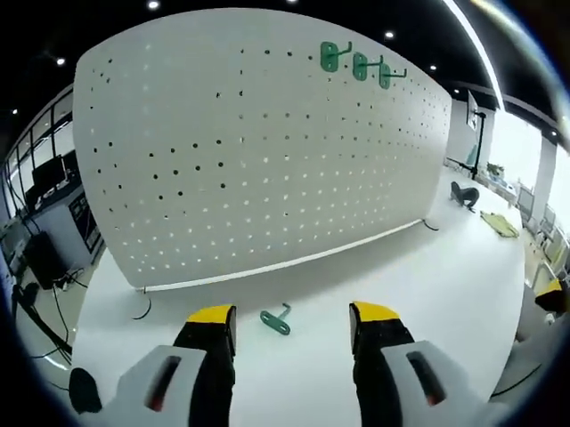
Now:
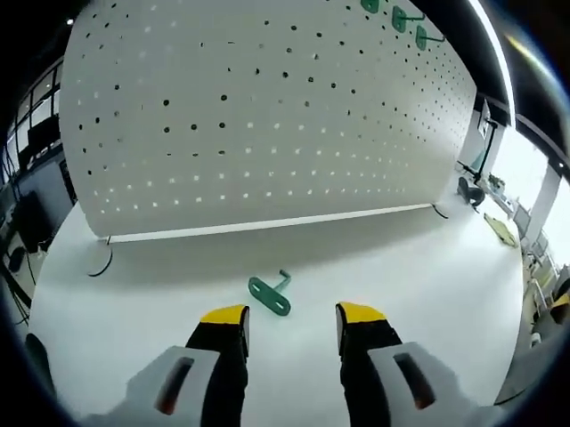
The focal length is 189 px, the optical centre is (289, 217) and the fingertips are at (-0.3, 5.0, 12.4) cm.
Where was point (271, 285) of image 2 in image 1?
[276, 315]
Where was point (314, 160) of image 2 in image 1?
[302, 200]
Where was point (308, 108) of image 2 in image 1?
[289, 160]
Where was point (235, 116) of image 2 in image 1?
[232, 178]
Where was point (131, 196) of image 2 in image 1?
[156, 244]
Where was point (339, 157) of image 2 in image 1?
[323, 194]
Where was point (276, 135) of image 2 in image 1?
[267, 187]
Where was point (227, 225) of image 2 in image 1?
[240, 272]
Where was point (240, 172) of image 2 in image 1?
[243, 219]
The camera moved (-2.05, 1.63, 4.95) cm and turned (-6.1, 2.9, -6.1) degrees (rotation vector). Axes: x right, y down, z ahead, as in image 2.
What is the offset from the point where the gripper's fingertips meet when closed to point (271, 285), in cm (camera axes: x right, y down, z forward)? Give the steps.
Match in image 1: (276, 315)
Lens distortion: too large to triangulate
Depth ≈ 17.4 cm
Right of the camera ≈ -1.7 cm
Down from the camera ≈ 6.6 cm
Offset = (right, down, depth) - fingertips = (-1.7, 6.6, 17.4) - (-0.3, 5.0, 12.4) = (-1.4, 1.6, 5.0) cm
Between the fingers? no
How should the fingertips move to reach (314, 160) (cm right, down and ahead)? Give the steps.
Match in image 1: (302, 200)
Lens distortion: too large to triangulate
Depth ≈ 20.3 cm
Right of the camera ≈ 2.8 cm
Down from the camera ≈ -6.4 cm
Offset = (right, down, depth) - fingertips = (2.8, -6.4, 20.3) - (-0.3, 5.0, 12.4) = (3.1, -11.4, 7.9) cm
Between the fingers? no
